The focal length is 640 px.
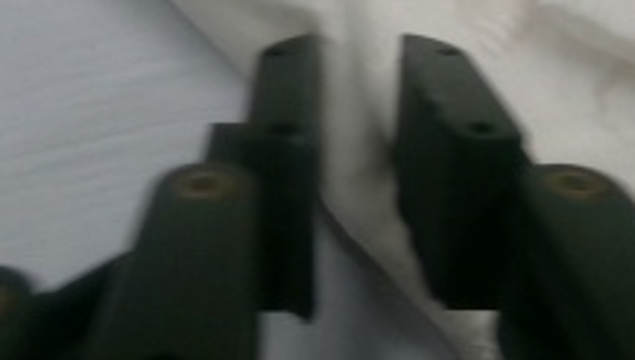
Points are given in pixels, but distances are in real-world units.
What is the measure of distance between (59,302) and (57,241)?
0.134 feet

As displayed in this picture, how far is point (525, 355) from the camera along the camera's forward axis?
0.074 m

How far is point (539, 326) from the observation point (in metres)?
0.069

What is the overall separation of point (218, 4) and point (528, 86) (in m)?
0.050

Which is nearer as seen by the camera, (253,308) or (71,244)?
(253,308)

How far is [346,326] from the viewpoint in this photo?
0.345ft

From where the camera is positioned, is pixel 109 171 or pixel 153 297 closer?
pixel 153 297

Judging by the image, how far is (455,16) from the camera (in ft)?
0.327

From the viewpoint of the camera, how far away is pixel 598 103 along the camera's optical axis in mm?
101

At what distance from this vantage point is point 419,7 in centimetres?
10.0

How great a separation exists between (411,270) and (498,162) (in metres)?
0.030

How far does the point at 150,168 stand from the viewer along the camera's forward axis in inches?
4.13

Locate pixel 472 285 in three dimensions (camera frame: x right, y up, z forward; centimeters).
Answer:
(2.0, -1.3, 8.1)

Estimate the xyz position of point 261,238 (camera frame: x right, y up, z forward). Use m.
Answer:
(-0.006, -0.007, 0.075)

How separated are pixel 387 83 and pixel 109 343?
0.059 m

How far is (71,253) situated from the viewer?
0.102 metres

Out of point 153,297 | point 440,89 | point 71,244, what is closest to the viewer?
point 153,297

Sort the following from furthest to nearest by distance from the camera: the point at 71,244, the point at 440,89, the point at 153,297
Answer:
1. the point at 71,244
2. the point at 440,89
3. the point at 153,297

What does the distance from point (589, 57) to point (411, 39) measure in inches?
1.28

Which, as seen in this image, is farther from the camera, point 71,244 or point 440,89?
point 71,244

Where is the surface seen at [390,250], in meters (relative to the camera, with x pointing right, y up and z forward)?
(0.011, -0.010, 0.096)

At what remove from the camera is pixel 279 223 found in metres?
0.076
